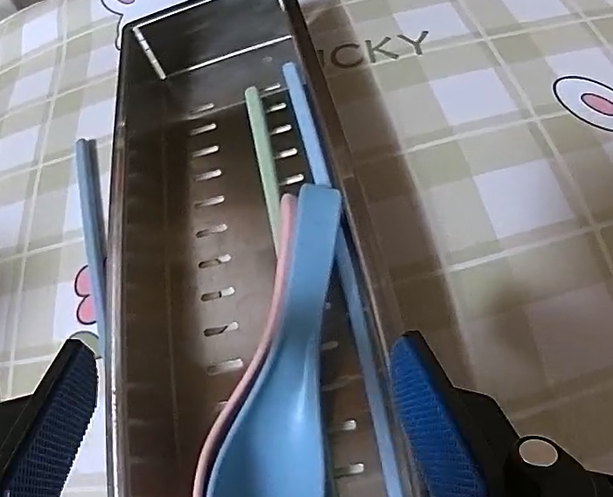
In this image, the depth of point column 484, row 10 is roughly 27.2 cm.
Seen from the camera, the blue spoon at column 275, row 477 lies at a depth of 16.1 cm.
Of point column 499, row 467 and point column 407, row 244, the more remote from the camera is point column 407, row 244.
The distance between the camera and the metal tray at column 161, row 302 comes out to 21.3 cm.
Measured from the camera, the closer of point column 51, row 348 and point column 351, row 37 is point column 51, row 348.
